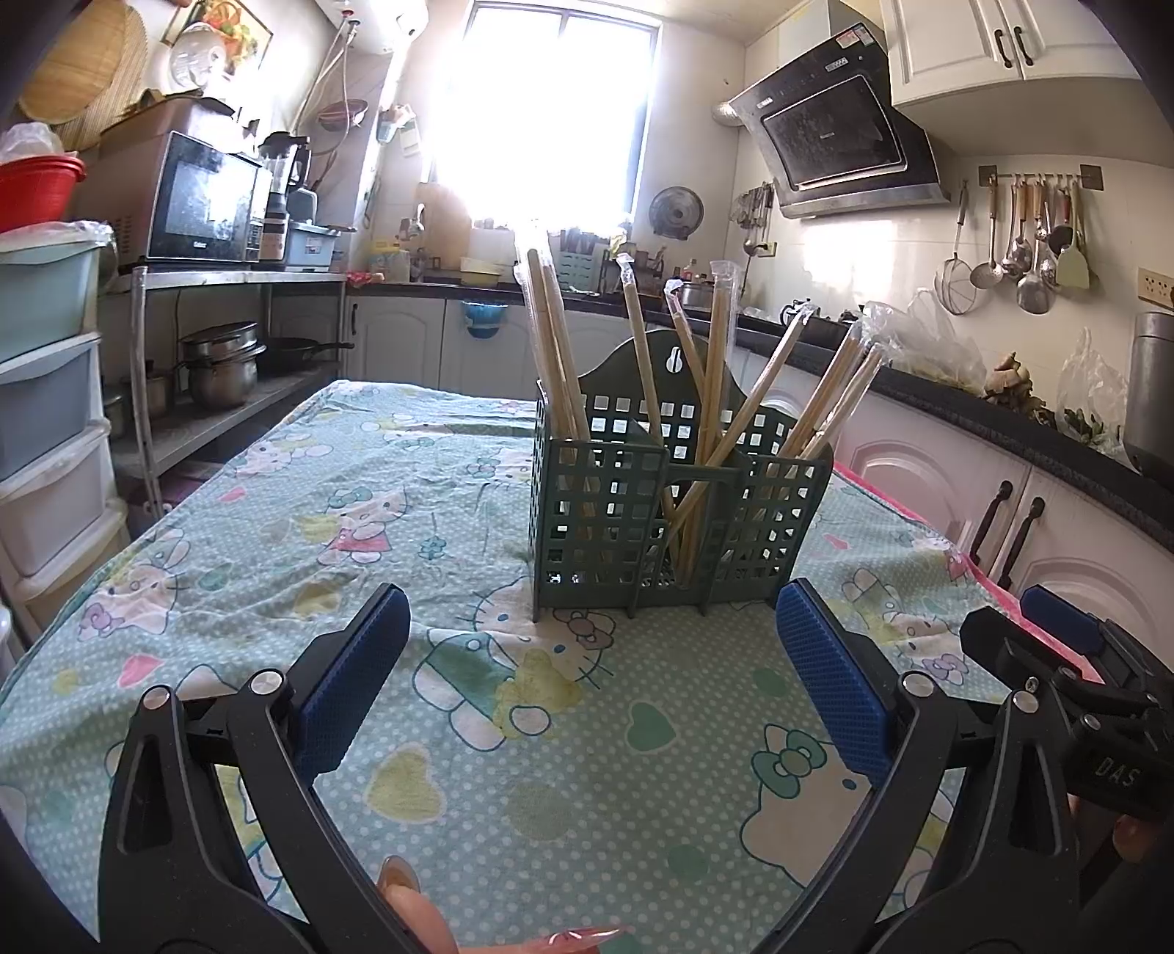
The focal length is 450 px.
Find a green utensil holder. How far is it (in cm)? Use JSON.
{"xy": [596, 518], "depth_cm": 23.9}
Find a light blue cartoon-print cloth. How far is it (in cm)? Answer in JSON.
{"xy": [650, 773], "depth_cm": 15.8}
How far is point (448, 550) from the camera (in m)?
0.298
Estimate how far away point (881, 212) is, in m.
1.118
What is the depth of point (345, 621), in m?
0.211
